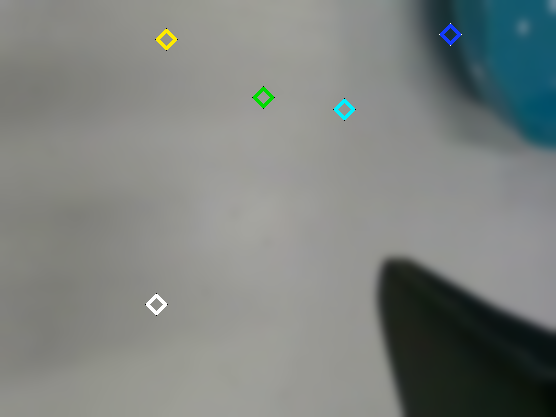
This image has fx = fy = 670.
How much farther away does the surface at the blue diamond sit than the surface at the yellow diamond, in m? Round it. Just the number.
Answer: 0.10
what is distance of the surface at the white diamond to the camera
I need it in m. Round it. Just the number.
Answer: 0.30
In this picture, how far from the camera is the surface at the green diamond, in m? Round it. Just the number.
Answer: 0.31
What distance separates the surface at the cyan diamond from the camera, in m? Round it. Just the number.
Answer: 0.34
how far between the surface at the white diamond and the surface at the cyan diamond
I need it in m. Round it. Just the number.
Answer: 0.14
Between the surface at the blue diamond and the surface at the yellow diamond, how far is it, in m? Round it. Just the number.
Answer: 0.17
